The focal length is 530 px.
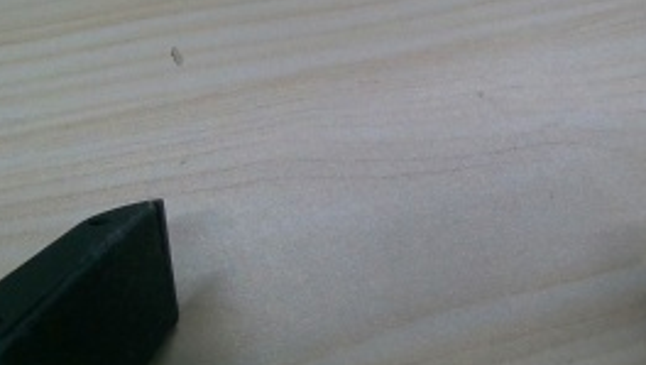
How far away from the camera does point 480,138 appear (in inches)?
4.35

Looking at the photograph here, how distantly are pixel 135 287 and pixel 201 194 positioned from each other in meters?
0.035

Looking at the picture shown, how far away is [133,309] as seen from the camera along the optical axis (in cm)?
7.9

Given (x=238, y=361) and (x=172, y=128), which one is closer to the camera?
(x=238, y=361)

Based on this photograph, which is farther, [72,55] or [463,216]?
[72,55]

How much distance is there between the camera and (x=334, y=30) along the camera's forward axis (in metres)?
0.129

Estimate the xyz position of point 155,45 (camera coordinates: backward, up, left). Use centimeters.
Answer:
(-13.3, 3.3, 3.9)

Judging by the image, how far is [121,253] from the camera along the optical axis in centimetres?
7.6

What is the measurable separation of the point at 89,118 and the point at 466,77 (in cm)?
8.4

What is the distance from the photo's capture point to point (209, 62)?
0.422ft

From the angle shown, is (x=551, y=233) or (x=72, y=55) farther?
(x=72, y=55)

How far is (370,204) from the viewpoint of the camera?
4.18 inches

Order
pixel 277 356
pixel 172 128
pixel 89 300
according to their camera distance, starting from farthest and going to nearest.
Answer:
pixel 172 128, pixel 277 356, pixel 89 300

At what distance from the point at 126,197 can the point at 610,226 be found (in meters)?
0.097

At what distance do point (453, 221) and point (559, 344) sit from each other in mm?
29

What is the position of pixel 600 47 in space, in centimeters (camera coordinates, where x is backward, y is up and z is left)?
(-11.9, 3.2, -6.5)

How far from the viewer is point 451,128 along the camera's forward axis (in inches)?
4.43

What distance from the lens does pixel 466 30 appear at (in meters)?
0.125

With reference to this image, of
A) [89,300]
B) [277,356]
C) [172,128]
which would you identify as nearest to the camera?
[89,300]

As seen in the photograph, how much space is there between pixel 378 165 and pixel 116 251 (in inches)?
2.12

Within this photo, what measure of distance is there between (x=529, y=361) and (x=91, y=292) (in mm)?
70

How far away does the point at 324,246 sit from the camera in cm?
10.3

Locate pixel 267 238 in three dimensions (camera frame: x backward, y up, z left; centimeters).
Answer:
(-10.5, -1.1, 1.0)
